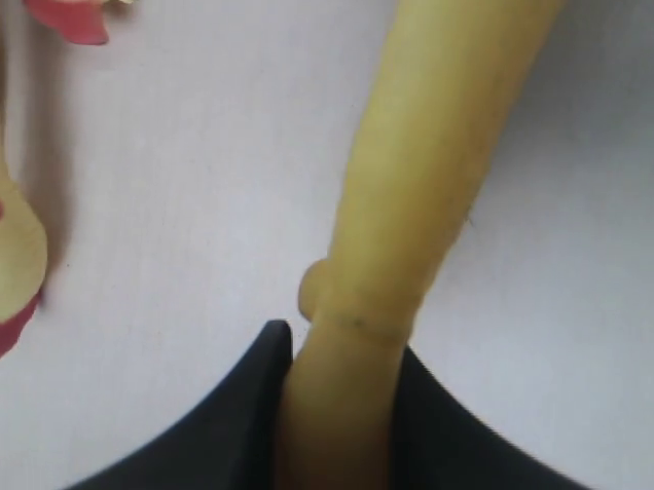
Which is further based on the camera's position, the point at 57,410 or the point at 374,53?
the point at 57,410

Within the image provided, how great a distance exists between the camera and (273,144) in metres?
0.196

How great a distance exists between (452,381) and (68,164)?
0.190 metres

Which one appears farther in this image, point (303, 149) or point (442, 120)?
point (303, 149)

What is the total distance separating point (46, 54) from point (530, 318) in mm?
234

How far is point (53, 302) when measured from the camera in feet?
0.785

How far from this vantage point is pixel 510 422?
17.5 centimetres

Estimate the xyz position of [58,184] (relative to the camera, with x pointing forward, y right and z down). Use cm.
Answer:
(23.4, -12.4, -2.8)

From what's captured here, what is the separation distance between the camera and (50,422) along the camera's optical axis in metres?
0.244

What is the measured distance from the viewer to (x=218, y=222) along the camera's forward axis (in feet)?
0.680

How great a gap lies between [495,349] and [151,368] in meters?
0.142

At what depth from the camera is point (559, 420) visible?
0.557ft

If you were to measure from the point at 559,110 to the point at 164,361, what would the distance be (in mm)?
181

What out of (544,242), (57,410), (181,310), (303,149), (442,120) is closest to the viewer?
(442,120)

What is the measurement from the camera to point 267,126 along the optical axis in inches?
7.74

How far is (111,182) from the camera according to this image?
0.734 ft

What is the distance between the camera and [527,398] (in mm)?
173

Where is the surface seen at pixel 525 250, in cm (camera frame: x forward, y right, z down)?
(16.9, 6.6, 0.2)

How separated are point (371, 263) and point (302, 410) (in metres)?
0.028

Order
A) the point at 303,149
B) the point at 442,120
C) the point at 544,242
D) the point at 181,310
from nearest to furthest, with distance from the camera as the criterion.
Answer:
1. the point at 442,120
2. the point at 544,242
3. the point at 303,149
4. the point at 181,310

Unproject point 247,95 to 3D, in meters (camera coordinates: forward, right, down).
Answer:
(0.198, -0.032, -0.059)

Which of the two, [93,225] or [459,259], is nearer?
[459,259]

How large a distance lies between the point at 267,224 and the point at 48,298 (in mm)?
119
